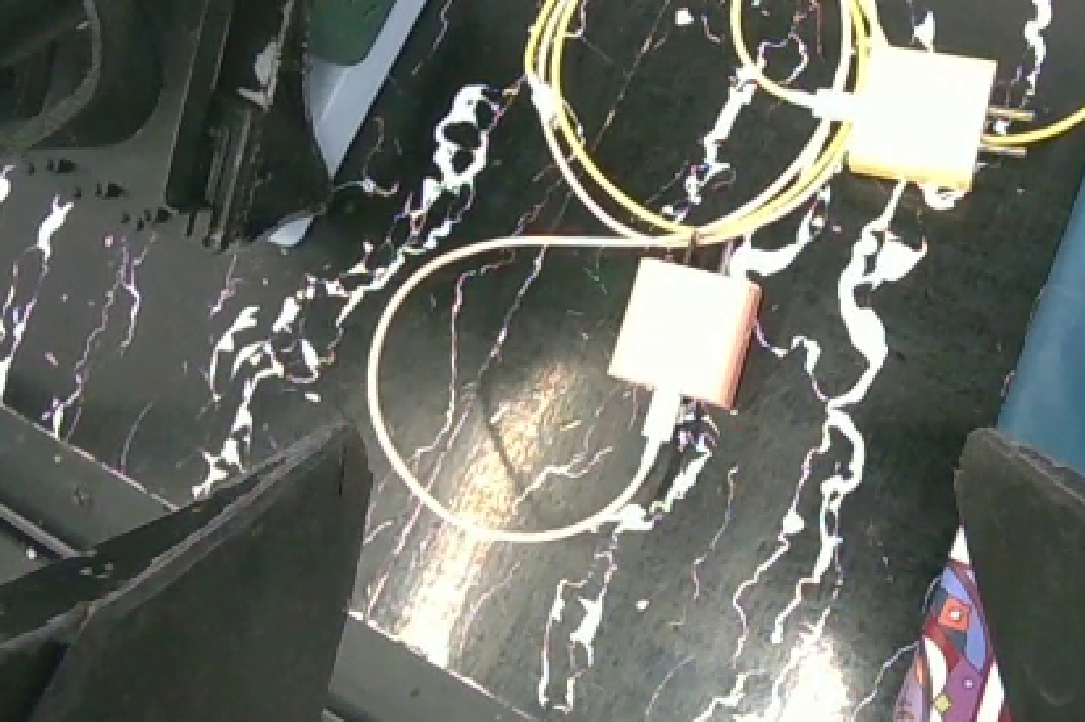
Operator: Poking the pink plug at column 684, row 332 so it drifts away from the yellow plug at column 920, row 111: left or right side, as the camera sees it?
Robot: Right
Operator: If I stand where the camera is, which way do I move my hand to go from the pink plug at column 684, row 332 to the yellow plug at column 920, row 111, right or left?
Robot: Right
